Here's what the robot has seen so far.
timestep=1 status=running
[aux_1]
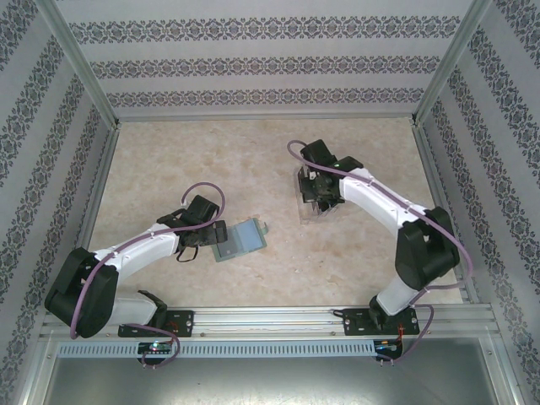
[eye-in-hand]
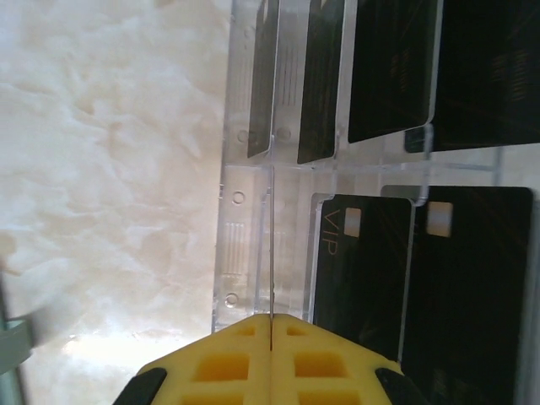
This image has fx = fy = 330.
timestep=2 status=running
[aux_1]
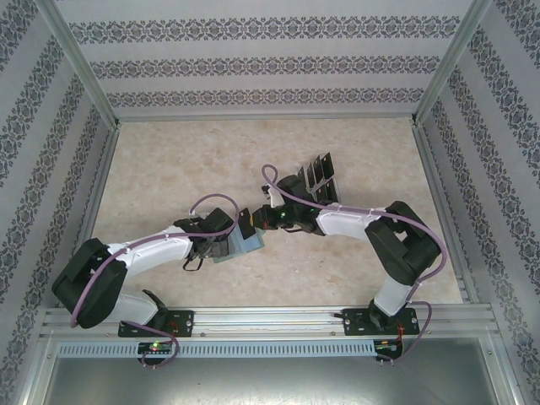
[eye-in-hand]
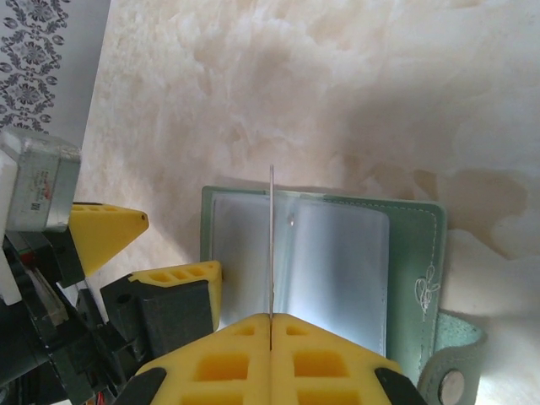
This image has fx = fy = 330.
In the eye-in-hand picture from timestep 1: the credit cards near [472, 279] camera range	0.09 m.
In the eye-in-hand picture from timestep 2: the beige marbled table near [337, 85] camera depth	0.17 m.
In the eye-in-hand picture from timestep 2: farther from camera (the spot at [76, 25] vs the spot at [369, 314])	The spot at [76, 25].
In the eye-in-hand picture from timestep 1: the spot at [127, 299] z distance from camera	0.20 m.
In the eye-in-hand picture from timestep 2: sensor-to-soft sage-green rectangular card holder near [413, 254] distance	0.13 m.
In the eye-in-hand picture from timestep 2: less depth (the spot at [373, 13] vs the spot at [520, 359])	The spot at [520, 359].
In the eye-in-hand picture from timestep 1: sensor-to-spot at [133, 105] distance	0.20 m.
